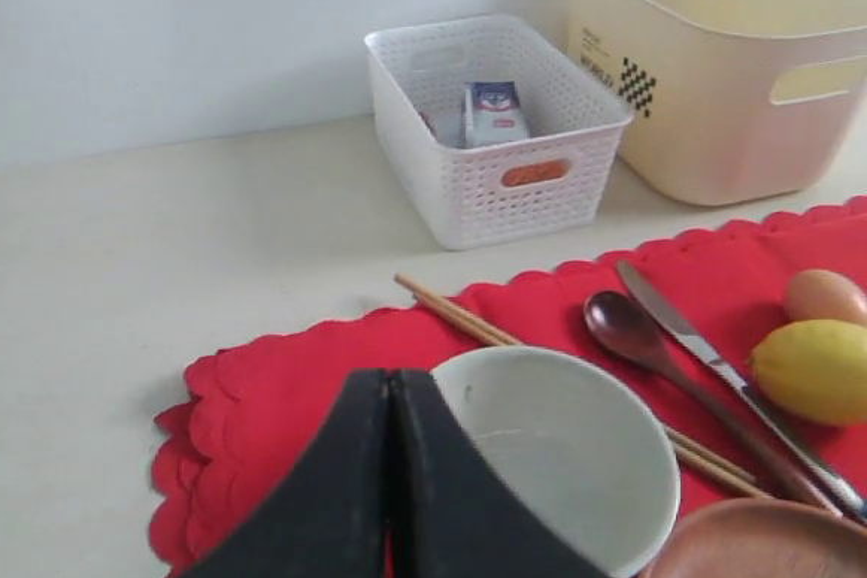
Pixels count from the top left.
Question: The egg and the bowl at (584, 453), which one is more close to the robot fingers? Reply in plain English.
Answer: It would be the bowl.

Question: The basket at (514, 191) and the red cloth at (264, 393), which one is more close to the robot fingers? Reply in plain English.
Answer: It would be the red cloth.

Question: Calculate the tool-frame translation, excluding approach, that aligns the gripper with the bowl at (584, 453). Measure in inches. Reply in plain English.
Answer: The sideways and vertical offset from the gripper's axis to the bowl at (584, 453) is 3.9 inches right and 6.6 inches down.

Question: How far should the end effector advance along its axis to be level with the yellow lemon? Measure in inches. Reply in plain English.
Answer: The yellow lemon is 9.3 inches ahead.

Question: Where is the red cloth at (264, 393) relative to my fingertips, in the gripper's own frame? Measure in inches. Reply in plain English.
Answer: Move the gripper 2.8 inches left, 6.5 inches down and 10.3 inches forward.

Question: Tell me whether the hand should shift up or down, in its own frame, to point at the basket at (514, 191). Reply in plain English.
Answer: In gripper coordinates, the vertical direction toward the basket at (514, 191) is down.

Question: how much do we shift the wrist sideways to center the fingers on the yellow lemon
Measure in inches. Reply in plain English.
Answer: 8.6 inches right.

